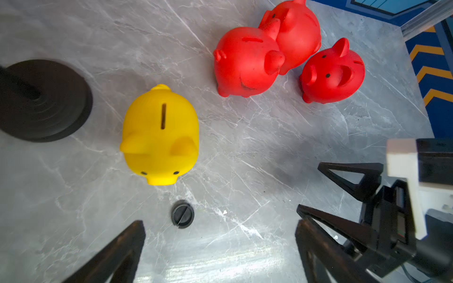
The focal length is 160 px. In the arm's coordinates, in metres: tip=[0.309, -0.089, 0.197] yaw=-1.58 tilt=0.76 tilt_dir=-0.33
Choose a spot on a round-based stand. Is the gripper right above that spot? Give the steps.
Round-based stand: pixel (46, 97)
Spot straight below the gripper: (190, 198)
Error right in the picture ≈ -0.204 m
Error up in the picture ≈ 0.132 m
Picture right, in the arm's axes = (cos(yaw), sin(yaw)) = (cos(-1.58), sin(-1.58)) = (-0.009, -1.000)
Picture up, in the arm's axes = (-sin(yaw), cos(yaw)) = (1.000, -0.009)
Move = error right · picture right + error up · picture up = -0.204 · (-0.009, -1.000) + 0.132 · (1.000, -0.009) = (0.134, 0.203) m
Goal = tip + move = (0.309, -0.089) + (0.134, 0.203) = (0.443, 0.114) m
Length of the move = √(0.134² + 0.203²) = 0.243 m
Lined up (within 0.02 m)? 0.243 ≥ 0.02, so no
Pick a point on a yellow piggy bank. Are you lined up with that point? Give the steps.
Yellow piggy bank: pixel (159, 144)
Spot straight below the gripper: (190, 198)
Error right in the picture ≈ -0.046 m
Error up in the picture ≈ 0.063 m
Picture right, in the arm's axes = (cos(yaw), sin(yaw)) = (cos(-1.58), sin(-1.58)) = (-0.009, -1.000)
Picture up, in the arm's axes = (-sin(yaw), cos(yaw)) = (1.000, -0.009)
Move = error right · picture right + error up · picture up = -0.046 · (-0.009, -1.000) + 0.063 · (1.000, -0.009) = (0.063, 0.045) m
Goal = tip + move = (0.309, -0.089) + (0.063, 0.045) = (0.372, -0.044) m
Length of the move = √(0.063² + 0.045²) = 0.077 m
Lined up (within 0.02 m)? 0.077 ≥ 0.02, so no
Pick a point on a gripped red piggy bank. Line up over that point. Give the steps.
Gripped red piggy bank: pixel (299, 32)
Spot straight below the gripper: (190, 198)
Error right in the picture ≈ 0.171 m
Error up in the picture ≈ 0.265 m
Picture right, in the arm's axes = (cos(yaw), sin(yaw)) = (cos(-1.58), sin(-1.58)) = (-0.009, -1.000)
Picture up, in the arm's axes = (-sin(yaw), cos(yaw)) = (1.000, -0.009)
Move = error right · picture right + error up · picture up = 0.171 · (-0.009, -1.000) + 0.265 · (1.000, -0.009) = (0.263, -0.173) m
Goal = tip + move = (0.309, -0.089) + (0.263, -0.173) = (0.572, -0.262) m
Length of the move = √(0.263² + (-0.173)²) = 0.315 m
Lined up already (within 0.02 m)? 0.315 ≥ 0.02, so no
